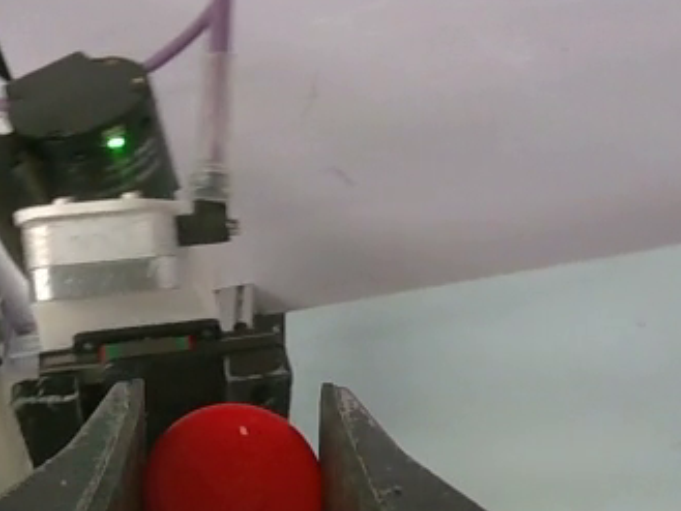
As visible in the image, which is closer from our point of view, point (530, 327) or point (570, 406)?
point (570, 406)

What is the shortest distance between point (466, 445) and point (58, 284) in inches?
19.98

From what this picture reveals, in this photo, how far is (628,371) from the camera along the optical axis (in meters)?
0.715

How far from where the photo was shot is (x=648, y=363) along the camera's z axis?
718mm

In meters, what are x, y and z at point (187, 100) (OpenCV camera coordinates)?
(-0.149, -0.150, 0.782)

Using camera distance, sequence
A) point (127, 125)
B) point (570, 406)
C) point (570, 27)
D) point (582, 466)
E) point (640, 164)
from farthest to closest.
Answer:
point (640, 164) → point (570, 27) → point (570, 406) → point (582, 466) → point (127, 125)

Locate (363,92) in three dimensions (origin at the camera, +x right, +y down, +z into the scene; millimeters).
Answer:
(20, -155, 793)

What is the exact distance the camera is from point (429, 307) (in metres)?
0.832

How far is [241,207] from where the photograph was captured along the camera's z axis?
0.857 m

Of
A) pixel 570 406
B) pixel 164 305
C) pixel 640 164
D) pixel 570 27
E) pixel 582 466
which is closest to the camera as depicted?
pixel 164 305

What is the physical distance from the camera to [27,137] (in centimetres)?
28.6

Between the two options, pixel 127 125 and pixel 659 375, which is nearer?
pixel 127 125

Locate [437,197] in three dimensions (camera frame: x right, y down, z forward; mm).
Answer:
(98, -59, 862)

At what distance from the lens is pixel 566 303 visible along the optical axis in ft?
2.625

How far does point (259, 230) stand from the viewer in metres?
0.873

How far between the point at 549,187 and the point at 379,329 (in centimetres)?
23.0

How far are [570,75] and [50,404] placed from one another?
663 mm

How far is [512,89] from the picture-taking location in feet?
2.626

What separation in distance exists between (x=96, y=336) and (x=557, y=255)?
0.719 metres

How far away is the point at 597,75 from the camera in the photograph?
2.617ft

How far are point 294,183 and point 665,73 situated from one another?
1.192 ft

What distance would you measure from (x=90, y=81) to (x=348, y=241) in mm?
587

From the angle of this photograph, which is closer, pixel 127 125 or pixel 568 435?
pixel 127 125
